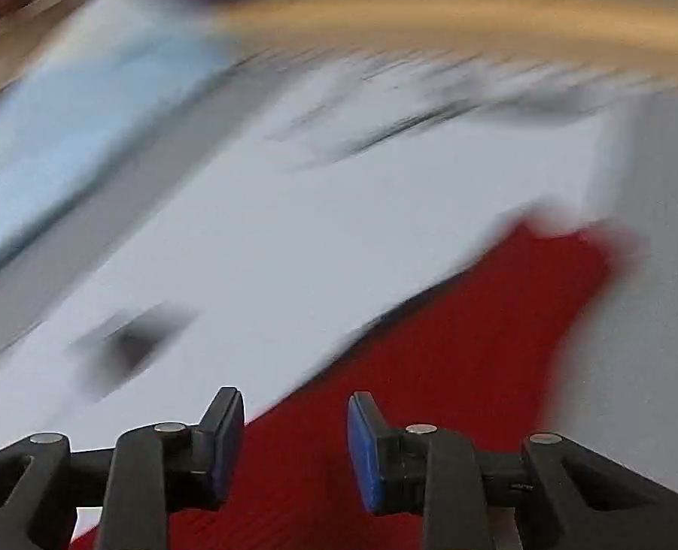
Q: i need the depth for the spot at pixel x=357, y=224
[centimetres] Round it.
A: It's about 35 centimetres away.
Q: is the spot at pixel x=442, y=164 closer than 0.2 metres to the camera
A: no
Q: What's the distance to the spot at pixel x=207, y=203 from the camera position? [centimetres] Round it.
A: Somewhere near 42 centimetres.
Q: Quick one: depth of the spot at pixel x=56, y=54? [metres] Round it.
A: The spot at pixel x=56, y=54 sits about 0.57 metres away.
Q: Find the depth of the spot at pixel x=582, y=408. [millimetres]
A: It's roughly 221 millimetres from the lens.
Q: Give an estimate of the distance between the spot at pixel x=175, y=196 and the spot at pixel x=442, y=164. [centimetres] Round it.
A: It comes to 21 centimetres.
